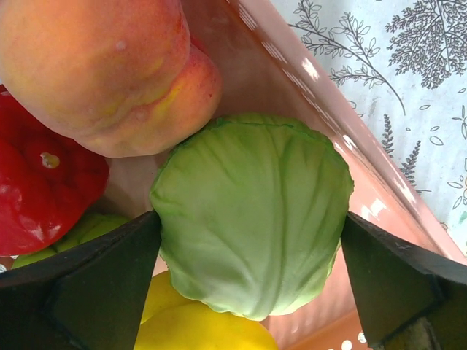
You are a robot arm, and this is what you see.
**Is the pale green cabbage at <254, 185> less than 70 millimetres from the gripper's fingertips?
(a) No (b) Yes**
b

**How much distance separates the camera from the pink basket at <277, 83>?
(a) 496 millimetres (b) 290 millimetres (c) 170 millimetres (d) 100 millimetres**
c

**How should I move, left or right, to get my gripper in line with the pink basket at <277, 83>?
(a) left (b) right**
b

